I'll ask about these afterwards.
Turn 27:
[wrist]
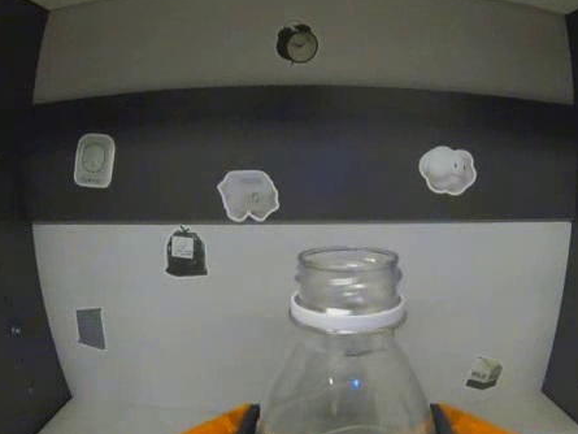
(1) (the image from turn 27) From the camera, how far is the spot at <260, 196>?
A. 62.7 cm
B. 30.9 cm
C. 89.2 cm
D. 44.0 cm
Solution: B
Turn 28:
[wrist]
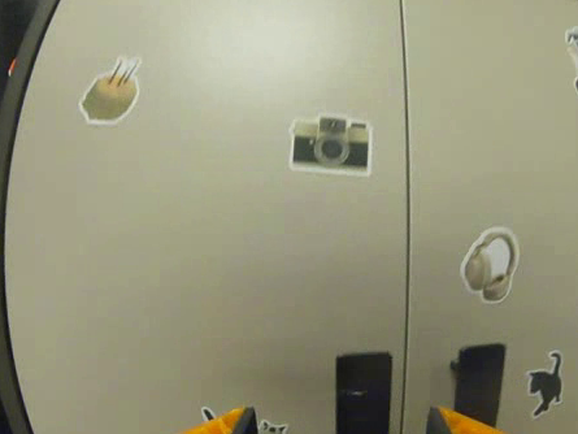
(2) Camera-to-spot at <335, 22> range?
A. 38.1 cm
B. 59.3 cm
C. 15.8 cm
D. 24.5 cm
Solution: D
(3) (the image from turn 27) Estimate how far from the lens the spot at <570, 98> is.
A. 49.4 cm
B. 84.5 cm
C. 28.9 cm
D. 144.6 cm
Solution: C
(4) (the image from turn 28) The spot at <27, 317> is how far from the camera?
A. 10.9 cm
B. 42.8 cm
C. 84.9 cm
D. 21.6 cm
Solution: D
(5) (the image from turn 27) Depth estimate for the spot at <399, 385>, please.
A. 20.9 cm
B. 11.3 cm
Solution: B
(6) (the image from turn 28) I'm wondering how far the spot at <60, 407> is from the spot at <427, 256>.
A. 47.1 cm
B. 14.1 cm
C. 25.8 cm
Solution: C
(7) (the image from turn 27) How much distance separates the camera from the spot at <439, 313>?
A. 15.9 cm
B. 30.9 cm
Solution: B
